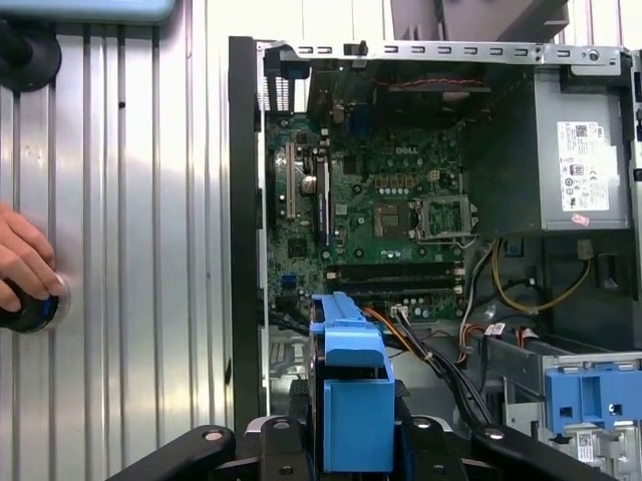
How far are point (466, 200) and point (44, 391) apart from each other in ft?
1.738

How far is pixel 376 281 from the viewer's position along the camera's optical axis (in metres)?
0.457

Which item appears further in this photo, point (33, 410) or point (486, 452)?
point (33, 410)

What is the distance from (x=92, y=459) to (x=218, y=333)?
0.201 m

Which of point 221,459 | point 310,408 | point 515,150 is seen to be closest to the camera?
point 221,459

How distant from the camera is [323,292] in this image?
460mm

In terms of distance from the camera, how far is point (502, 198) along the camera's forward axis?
0.399 m

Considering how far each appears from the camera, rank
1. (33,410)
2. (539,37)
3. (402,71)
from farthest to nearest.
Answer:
(539,37) → (33,410) → (402,71)

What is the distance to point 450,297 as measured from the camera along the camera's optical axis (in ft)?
1.550

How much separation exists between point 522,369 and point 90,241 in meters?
0.478

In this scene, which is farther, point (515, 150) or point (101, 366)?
point (101, 366)

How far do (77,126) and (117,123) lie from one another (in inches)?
1.85

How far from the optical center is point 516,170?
37.2 cm

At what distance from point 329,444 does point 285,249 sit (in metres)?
0.356

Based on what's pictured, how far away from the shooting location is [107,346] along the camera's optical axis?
460 mm

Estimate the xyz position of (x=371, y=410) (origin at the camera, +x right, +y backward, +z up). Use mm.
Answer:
(15, -112, -47)

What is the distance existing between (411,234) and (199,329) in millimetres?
274

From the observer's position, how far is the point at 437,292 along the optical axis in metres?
0.461

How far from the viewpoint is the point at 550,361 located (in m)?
0.327

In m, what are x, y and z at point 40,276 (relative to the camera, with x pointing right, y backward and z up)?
(-0.291, -0.412, -0.032)

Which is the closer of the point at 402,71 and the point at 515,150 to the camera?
the point at 402,71

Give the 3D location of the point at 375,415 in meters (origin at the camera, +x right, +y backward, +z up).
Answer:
(0.016, -0.112, -0.048)

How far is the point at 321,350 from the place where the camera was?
0.122m
